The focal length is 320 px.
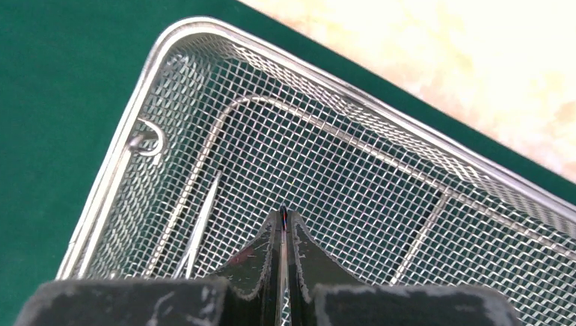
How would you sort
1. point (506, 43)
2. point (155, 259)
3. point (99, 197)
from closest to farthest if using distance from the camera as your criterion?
point (99, 197)
point (506, 43)
point (155, 259)

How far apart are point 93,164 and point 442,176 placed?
24.1 centimetres

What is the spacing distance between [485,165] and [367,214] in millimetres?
87

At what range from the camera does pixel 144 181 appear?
0.661 ft

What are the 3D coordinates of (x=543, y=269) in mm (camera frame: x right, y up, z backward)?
(174, -72, -212)

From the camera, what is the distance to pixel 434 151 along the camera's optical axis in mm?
179

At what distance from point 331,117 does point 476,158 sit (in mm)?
95

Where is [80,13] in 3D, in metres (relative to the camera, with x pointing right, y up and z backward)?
(-0.140, 0.101, -0.222)

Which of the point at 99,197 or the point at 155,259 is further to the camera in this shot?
the point at 155,259

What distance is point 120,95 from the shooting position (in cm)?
22.4

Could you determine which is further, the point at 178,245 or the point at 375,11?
the point at 178,245

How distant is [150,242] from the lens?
0.230 m

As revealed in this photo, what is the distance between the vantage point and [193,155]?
0.224m

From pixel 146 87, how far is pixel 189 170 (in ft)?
0.266

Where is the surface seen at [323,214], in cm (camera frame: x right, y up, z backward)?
(2.4, -3.5, -22.0)

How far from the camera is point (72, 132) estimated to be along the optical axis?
23.0 cm

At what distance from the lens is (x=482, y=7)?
0.201 metres

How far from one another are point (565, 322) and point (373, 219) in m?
0.150

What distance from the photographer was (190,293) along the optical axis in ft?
0.106

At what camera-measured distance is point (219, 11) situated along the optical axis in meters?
0.214

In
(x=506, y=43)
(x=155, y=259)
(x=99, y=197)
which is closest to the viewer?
(x=99, y=197)

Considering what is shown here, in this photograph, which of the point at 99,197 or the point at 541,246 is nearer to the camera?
the point at 99,197

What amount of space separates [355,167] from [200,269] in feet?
0.427
